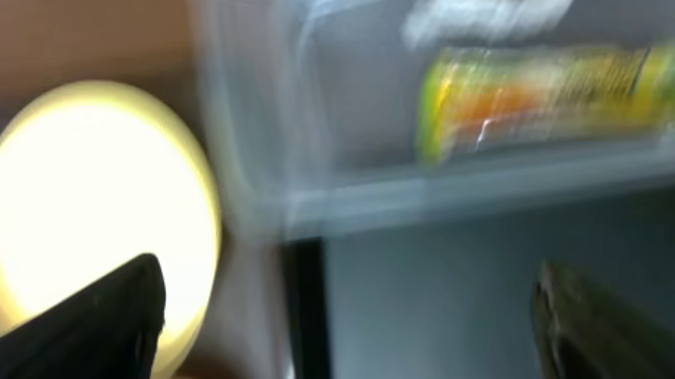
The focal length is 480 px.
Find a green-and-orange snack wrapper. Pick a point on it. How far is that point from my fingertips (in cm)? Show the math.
Where the fingertips would meet: pixel (340, 296), depth ≈ 9.5 cm
Green-and-orange snack wrapper: pixel (552, 99), depth ≈ 24.3 cm
Forward = object depth − fingertip depth = 24.3 − 9.5 = 14.8 cm
Right of the fingertips ≈ 10.8 cm
Down from the fingertips ≈ -4.6 cm
Total distance = √(forward² + right² + down²) = √(14.8² + 10.8² + (-4.6)²) = 18.9 cm
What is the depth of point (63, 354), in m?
0.063
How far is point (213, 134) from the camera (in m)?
0.314
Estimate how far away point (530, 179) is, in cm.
26.9
